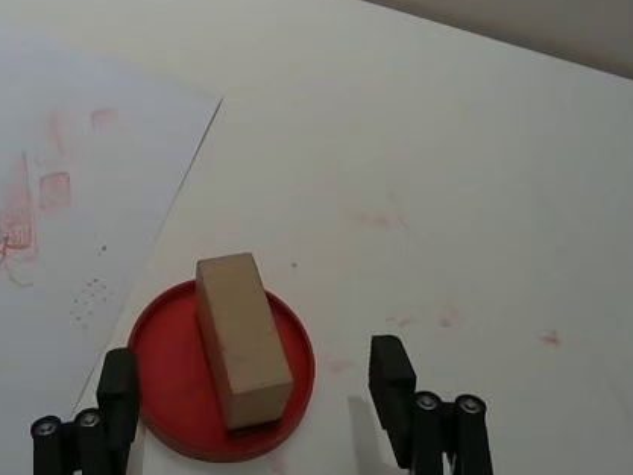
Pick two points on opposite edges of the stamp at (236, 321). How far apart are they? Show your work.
True size ~ 5.6 cm
Edges: (219, 256), (264, 422)
Apparent size = sqrt((264 - 219)**2 + (422 - 256)**2) = 172 px
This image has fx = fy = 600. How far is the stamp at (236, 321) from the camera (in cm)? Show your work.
Distance from the camera = focal length * true size / apparent size = 600 * 5.6 / 172 = 19.5 cm
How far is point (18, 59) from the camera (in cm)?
29.3
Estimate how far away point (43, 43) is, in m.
0.302
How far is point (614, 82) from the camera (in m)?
0.358
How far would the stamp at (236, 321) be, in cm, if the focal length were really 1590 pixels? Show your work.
Distance from the camera = focal length * true size / apparent size = 1590 * 5.6 / 172 = 51.8 cm
